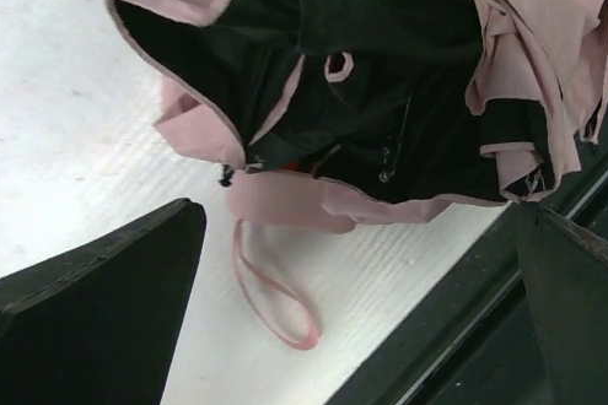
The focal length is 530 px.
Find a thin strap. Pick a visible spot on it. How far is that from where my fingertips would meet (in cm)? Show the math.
Where the fingertips would meet: pixel (355, 210), depth: about 14.9 cm
Thin strap: pixel (302, 345), depth: about 24.4 cm
Forward = object depth - fingertip depth = 24.4 - 14.9 = 9.5 cm
Right of the fingertips: about -2.8 cm
Down from the fingertips: about 7.3 cm
Straight-line distance = sqrt(forward^2 + right^2 + down^2) = sqrt(9.5^2 + (-2.8)^2 + 7.3^2) = 12.3 cm
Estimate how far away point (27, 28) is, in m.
0.216
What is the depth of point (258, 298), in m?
0.239
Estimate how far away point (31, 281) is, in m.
0.089
